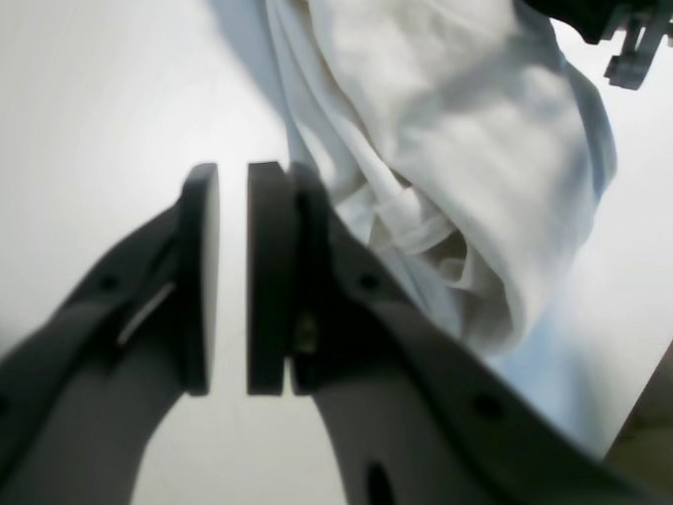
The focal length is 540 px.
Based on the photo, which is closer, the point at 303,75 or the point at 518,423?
the point at 518,423

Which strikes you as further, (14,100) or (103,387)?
(14,100)

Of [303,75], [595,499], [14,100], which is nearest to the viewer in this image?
[595,499]

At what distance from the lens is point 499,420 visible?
6.6 centimetres

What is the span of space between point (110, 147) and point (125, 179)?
0.035 feet

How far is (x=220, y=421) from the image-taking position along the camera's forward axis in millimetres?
170

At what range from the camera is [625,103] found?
1.373 ft

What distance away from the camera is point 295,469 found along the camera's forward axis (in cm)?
18.6

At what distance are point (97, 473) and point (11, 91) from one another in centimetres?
11.9

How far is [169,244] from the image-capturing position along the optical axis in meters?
0.090

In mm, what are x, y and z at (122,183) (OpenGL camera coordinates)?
(-66, 21, -158)

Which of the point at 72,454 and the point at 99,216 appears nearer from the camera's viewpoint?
the point at 72,454

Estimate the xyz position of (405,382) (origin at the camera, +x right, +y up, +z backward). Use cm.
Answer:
(0.8, -1.6, -7.2)

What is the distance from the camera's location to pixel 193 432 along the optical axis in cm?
16.3

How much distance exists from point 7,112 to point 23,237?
36mm

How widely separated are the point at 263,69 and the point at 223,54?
0.018 metres

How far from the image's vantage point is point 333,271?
0.089m

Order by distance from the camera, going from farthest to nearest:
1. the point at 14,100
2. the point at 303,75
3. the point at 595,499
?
the point at 303,75, the point at 14,100, the point at 595,499

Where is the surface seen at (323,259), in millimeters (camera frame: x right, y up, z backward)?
(-3, -1, -93)

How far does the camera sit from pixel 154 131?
0.167 metres

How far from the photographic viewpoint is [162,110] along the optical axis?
0.559ft

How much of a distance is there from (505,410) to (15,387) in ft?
0.189

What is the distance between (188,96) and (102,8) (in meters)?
0.039
